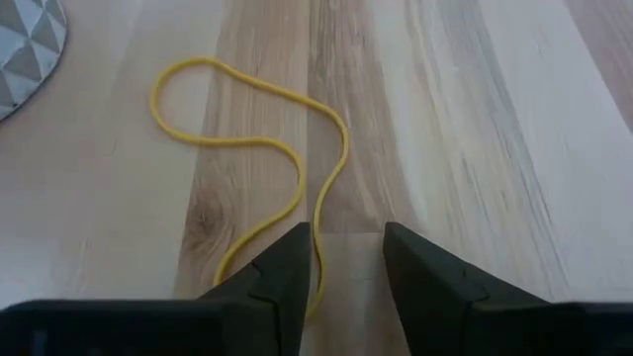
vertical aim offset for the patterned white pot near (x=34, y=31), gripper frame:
up by 7cm
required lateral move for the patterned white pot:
left
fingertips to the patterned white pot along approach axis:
4cm
